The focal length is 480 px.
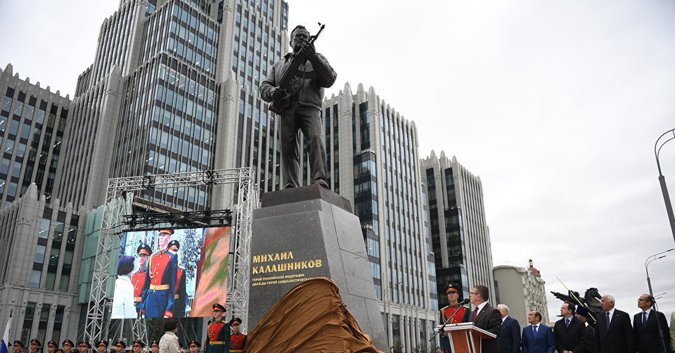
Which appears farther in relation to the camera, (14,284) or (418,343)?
(418,343)

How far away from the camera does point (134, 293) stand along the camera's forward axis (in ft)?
109

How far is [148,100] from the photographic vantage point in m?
61.4

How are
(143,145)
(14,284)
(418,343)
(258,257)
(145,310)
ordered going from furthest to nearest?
(418,343) > (143,145) > (14,284) > (145,310) > (258,257)

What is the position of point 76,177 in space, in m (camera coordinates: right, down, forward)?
(-36.76, 0.12, 67.00)

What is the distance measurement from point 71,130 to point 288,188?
77.5m

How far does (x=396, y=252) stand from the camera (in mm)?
71938

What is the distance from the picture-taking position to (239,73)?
257ft

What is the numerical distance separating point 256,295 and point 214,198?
5692 centimetres

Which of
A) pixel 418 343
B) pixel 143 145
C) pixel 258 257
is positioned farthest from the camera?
pixel 418 343

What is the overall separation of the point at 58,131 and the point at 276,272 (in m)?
80.7

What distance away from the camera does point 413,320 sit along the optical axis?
230 ft

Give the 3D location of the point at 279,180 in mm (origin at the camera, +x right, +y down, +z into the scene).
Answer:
(-8879, 650, 73188)

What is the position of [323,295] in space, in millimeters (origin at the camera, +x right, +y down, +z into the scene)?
(-180, 1494, 5969)

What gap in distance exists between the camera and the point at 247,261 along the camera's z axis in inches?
1391

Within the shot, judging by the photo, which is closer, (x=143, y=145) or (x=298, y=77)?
(x=298, y=77)

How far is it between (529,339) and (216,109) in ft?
212

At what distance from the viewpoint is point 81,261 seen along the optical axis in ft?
163

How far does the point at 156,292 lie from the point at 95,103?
155 feet

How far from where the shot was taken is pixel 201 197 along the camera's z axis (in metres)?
61.0

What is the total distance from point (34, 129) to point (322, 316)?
80.2 metres

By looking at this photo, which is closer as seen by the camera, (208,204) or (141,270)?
(141,270)

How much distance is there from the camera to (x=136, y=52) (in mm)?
74375
